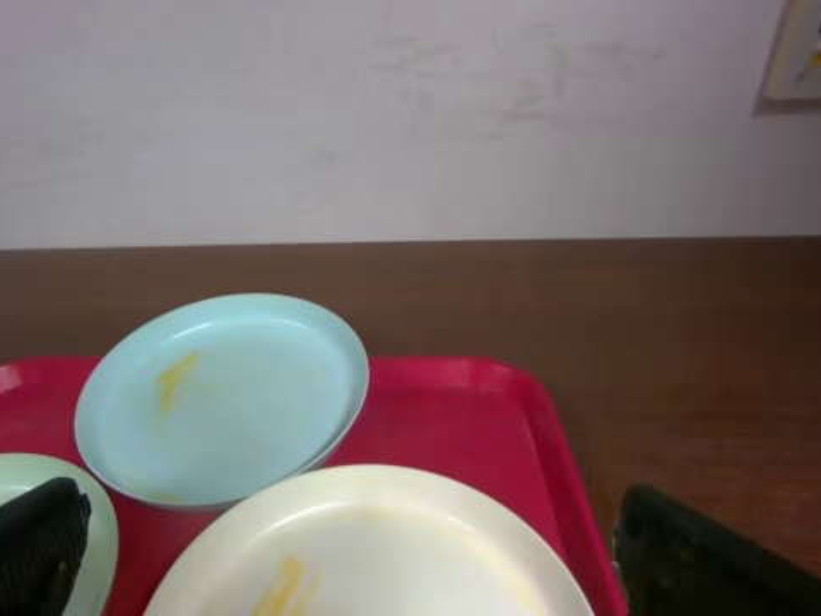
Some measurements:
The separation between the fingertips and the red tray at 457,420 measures 0.280 m.
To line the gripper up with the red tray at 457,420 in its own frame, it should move 0.070 m to the right and 0.147 m down.
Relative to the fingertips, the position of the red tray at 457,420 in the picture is higher.
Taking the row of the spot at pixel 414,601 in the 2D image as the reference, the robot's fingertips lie above it.
